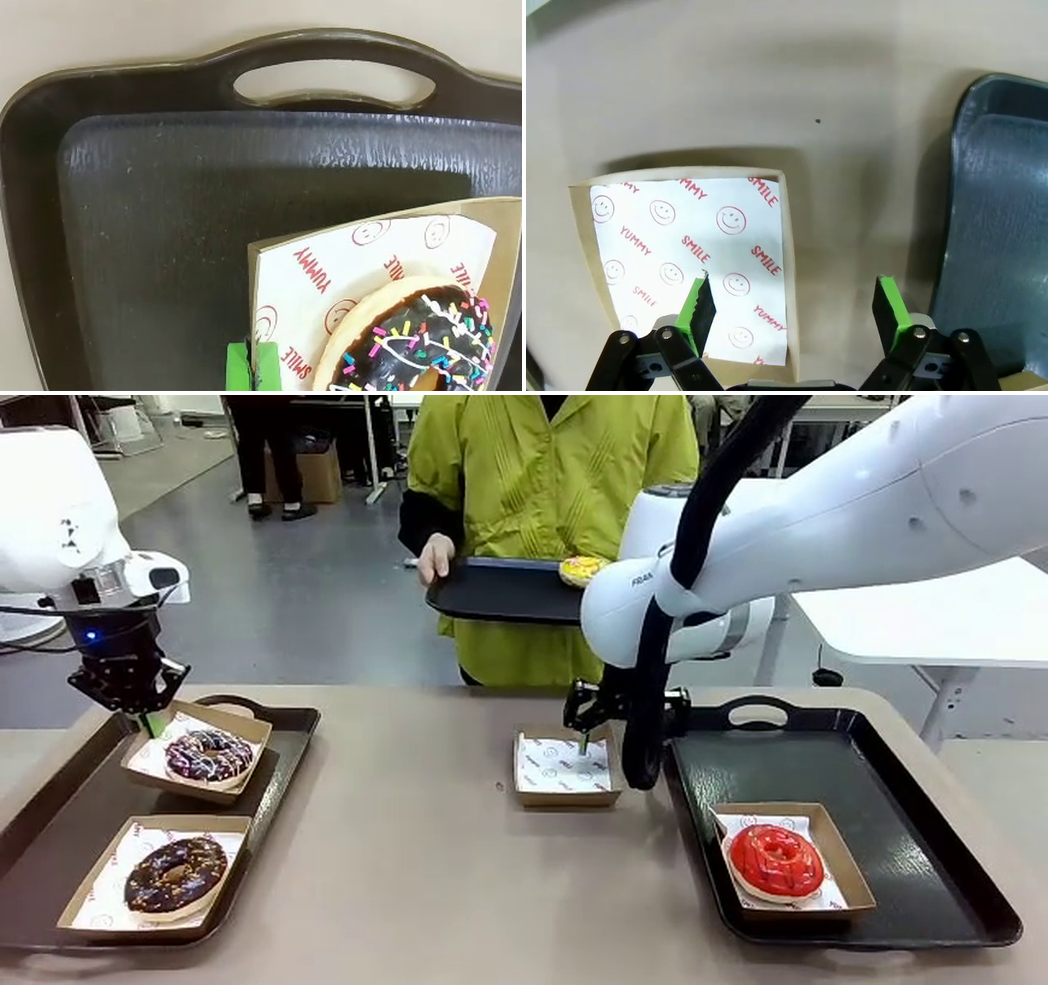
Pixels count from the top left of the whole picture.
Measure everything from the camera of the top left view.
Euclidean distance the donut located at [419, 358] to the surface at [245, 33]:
15 centimeters.
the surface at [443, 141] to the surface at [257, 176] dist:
9 centimeters.
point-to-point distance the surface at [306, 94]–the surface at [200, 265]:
9 centimeters.
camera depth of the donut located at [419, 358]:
16 centimeters.
